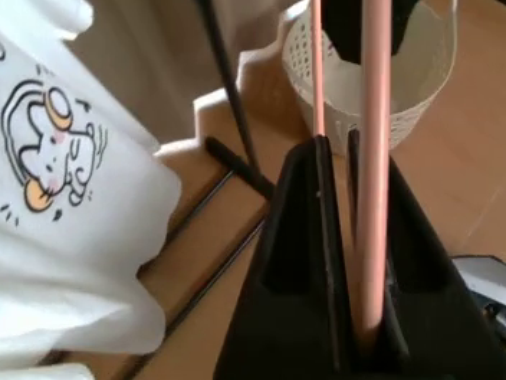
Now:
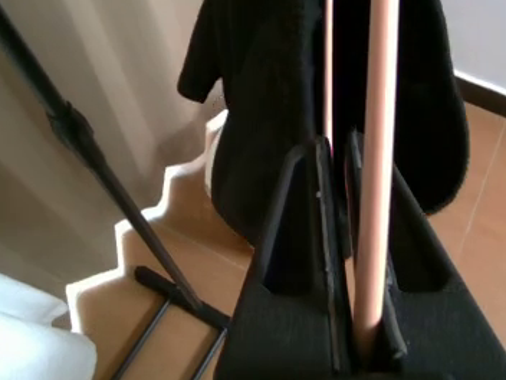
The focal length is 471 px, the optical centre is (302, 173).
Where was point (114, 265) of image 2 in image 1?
[192, 134]
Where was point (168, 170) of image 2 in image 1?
[243, 55]
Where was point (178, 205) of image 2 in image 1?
[250, 88]
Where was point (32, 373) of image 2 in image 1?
[131, 181]
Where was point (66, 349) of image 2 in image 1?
[161, 174]
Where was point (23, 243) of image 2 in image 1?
[123, 88]
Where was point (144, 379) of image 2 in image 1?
[206, 231]
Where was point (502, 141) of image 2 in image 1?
out of view
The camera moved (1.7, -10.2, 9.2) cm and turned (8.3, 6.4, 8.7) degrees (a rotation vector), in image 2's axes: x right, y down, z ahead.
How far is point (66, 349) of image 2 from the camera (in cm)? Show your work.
Match in image 1: (161, 174)
Lens distortion: small
Corrected for the turn = (161, 174) rotated by (-8.3, -6.4, -8.7) degrees = (106, 271)
Disparity in y = 271 - 349 = -78 px
Pixels from centre = 271 - 173 = 98 px
Depth = (focal length * move down - pixels from centre * move ahead) / disparity = (471 * (-10.2) - 98 * 9.2) / (-78) = (-4804.2 - 901.6) / (-78) = -5705.8 / (-78) = 73.2 cm
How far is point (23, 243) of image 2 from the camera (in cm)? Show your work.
Match in image 1: (123, 88)
Lens distortion: small
Corrected for the turn = (123, 88) rotated by (-8.3, -6.4, -8.7) degrees = (56, 187)
Disparity in y = 187 - 243 = -56 px
Pixels from centre = 187 - 173 = 14 px
Depth = (focal length * move down - pixels from centre * move ahead) / disparity = (471 * (-10.2) - 14 * 9.2) / (-56) = (-4804.2 - 128.8) / (-56) = -4933 / (-56) = 88.1 cm
